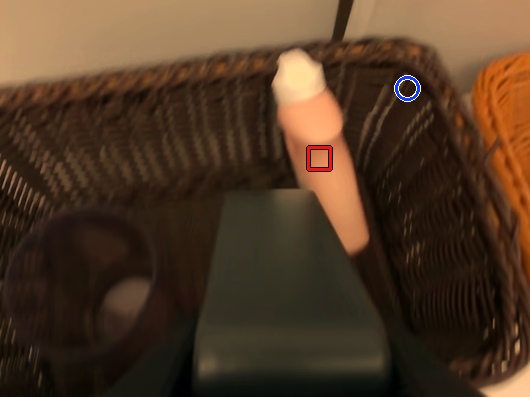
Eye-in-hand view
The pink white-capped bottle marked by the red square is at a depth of 30.4 centimeters.
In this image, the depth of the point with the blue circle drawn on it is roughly 31.9 centimeters.
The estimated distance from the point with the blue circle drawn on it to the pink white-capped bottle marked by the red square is 7.5 centimeters.
